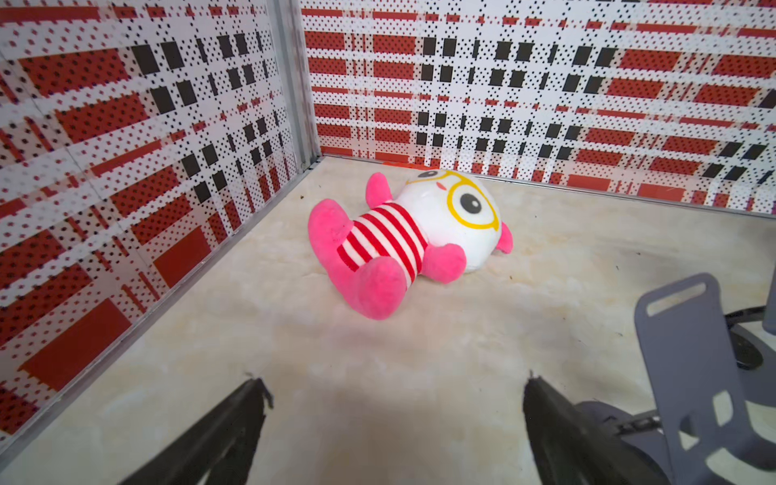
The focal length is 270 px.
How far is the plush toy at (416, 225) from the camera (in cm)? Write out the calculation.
Actual size ≈ 17.0 cm
Opposite edges: (327, 273), (486, 189)
Size in the image = sqrt((486 - 327)^2 + (273 - 189)^2) = 180 px
Depth = focal length * actual size / size in the image = 270 * 17.0 / 180 = 25.5 cm
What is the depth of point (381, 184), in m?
0.28
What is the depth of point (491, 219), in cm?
25.9
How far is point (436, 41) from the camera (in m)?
0.42
